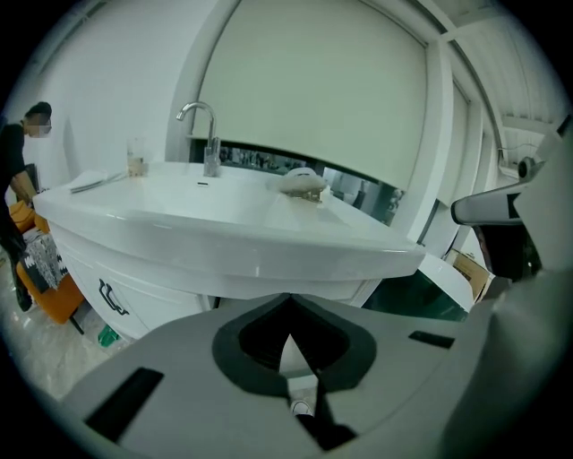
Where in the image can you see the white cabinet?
(82,262)

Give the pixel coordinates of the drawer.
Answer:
(139,309)

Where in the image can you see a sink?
[197, 194]

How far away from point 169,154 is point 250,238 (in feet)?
2.347

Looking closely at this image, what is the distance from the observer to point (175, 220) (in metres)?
0.110

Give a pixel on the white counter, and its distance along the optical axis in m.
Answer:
[224,242], 0.117 m

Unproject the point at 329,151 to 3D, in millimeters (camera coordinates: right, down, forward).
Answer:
(237, -436, 694)

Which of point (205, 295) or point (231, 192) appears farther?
point (231, 192)

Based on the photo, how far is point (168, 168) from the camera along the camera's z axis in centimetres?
43.7

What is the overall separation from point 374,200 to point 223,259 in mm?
1518

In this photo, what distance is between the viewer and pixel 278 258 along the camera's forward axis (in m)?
0.133

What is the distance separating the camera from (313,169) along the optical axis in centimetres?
78.8

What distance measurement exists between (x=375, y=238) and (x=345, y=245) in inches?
5.27

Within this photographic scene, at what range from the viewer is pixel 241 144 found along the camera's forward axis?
0.706 metres

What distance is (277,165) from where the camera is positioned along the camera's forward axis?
4.362ft

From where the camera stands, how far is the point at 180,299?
0.633 ft

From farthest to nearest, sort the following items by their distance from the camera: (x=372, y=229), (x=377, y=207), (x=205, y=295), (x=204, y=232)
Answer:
(x=377, y=207), (x=372, y=229), (x=205, y=295), (x=204, y=232)

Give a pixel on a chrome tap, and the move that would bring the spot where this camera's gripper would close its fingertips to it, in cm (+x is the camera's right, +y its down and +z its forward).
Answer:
(211, 159), offset (-27.1, -28.9, 29.2)

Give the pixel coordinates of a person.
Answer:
(16,170)

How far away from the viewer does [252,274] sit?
0.137 m

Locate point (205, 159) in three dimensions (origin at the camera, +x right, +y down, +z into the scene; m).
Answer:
(-0.294, -0.244, 0.409)

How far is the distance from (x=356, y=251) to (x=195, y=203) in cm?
49.8

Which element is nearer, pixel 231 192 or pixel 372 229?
pixel 372 229
